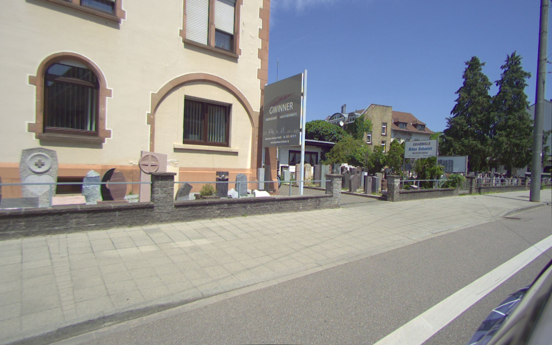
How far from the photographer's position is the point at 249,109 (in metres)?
10.8

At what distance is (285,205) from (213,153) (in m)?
3.51

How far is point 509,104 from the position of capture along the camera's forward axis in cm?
3442

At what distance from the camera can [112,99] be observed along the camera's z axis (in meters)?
8.02

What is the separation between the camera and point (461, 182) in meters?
15.1

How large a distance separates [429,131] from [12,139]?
58.5 m

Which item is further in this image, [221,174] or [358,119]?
[358,119]

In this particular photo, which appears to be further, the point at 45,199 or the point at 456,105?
the point at 456,105

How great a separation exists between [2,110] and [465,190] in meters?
19.5

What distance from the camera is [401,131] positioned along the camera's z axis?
169 feet

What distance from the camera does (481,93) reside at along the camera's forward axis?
125 ft

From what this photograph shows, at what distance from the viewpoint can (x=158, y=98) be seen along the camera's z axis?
28.8ft

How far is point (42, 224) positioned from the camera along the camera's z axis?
4.78 m

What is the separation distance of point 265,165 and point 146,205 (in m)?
5.76

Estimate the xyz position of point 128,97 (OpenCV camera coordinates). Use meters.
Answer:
(-4.18, -2.00, 8.28)

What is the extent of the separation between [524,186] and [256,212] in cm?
2451

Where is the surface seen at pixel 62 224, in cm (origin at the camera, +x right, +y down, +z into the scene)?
(-365, 93, 497)

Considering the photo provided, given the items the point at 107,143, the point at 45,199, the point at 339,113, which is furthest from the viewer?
the point at 339,113

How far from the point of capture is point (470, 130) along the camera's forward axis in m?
37.9

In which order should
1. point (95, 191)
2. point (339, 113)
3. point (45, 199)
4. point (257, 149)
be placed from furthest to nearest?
point (339, 113) → point (257, 149) → point (95, 191) → point (45, 199)

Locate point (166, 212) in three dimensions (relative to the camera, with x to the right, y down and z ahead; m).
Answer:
(-2.24, 0.87, 6.05)

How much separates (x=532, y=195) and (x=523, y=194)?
0.60 m

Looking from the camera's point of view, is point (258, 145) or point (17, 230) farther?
point (258, 145)
